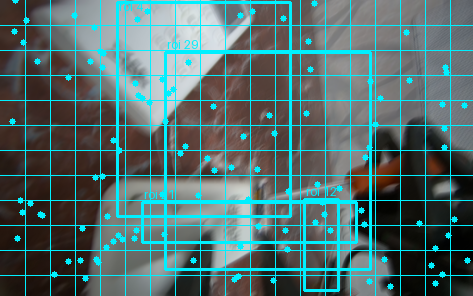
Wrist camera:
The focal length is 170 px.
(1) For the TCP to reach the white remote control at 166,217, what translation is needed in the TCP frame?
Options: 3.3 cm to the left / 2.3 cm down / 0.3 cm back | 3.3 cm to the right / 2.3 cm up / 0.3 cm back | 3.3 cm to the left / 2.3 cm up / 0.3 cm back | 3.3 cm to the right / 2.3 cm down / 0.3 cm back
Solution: 3.3 cm to the left / 2.3 cm up / 0.3 cm back
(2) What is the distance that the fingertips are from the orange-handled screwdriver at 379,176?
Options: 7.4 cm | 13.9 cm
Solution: 13.9 cm
